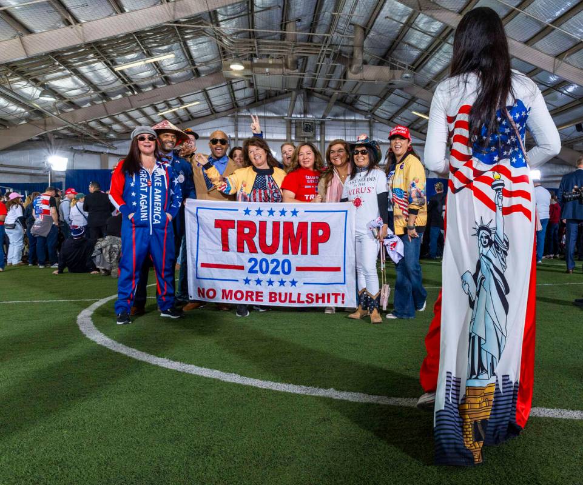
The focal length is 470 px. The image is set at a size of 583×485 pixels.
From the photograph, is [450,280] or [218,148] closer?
[450,280]

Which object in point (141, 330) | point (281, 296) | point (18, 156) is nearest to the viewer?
point (141, 330)

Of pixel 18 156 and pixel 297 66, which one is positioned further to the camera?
pixel 18 156

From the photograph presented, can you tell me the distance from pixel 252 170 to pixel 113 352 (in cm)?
247

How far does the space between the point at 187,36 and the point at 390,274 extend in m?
11.8

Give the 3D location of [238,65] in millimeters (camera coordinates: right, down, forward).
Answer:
(-1898, -6360, 16734)

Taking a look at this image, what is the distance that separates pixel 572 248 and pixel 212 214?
23.3 ft

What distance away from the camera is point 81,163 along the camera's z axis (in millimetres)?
25609

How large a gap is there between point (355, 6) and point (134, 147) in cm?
1301

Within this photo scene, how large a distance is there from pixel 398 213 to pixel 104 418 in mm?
3181

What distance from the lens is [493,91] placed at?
1.77m

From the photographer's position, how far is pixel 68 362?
3.02 m

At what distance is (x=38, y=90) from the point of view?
1697 centimetres

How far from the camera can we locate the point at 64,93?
58.9 feet

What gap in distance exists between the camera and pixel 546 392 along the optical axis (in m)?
2.51

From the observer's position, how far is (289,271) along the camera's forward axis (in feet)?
15.6

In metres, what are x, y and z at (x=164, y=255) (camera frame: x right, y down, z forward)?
(-1.20, 0.12, 4.40)

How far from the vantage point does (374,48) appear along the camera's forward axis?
60.3 feet

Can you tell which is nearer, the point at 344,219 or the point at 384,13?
the point at 344,219

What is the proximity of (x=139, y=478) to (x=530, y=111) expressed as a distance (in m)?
2.01

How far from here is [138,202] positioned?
4258mm

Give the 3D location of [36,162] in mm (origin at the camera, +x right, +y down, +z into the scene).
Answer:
(-13285, -4150, 24203)

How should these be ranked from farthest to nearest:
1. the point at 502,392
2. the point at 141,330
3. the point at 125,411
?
the point at 141,330, the point at 125,411, the point at 502,392
